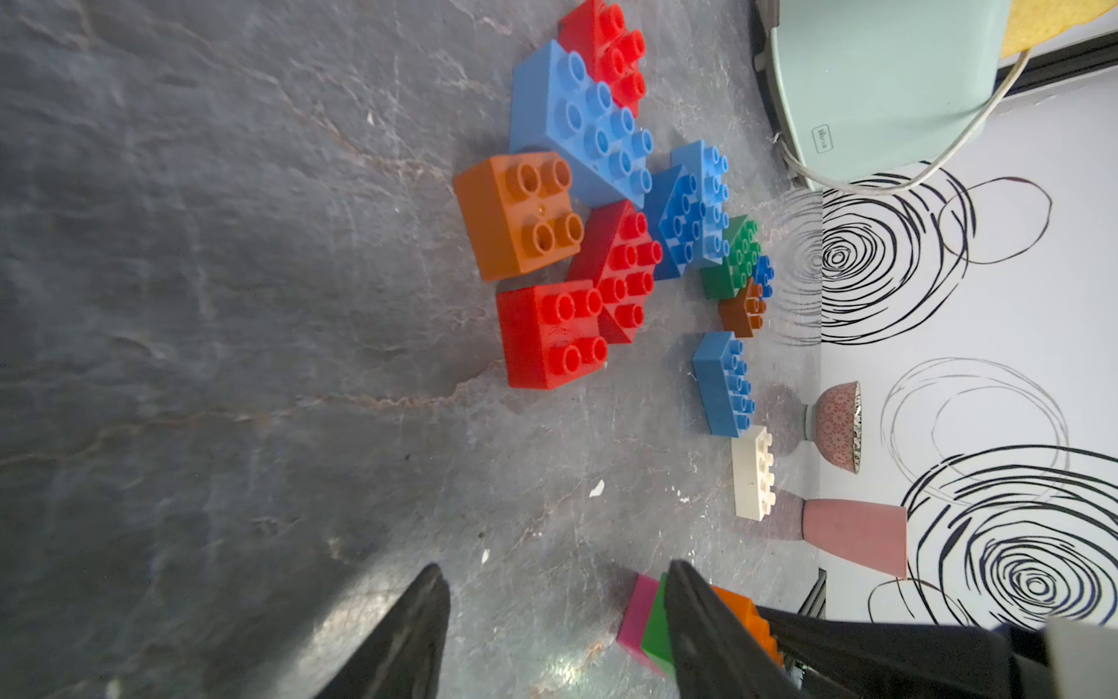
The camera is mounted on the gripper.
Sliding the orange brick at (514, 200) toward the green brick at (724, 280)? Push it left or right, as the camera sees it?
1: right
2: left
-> 1
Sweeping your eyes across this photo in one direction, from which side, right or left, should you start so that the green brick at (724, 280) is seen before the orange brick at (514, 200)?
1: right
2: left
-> 1
